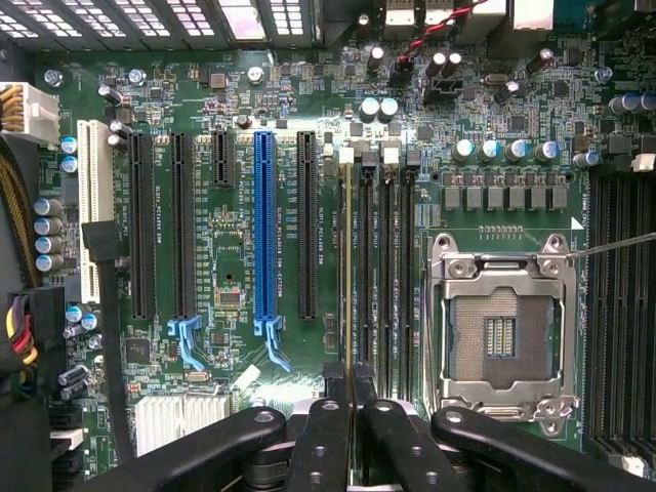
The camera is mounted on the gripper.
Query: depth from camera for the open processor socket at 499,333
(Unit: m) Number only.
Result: 0.199
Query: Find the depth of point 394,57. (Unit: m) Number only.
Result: 0.197
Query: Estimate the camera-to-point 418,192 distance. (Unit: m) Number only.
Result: 0.199
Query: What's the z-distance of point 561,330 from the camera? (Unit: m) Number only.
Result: 0.196
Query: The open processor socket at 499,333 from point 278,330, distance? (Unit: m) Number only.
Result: 0.110
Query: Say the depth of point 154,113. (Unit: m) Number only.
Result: 0.199
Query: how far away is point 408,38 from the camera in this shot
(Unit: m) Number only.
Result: 0.193
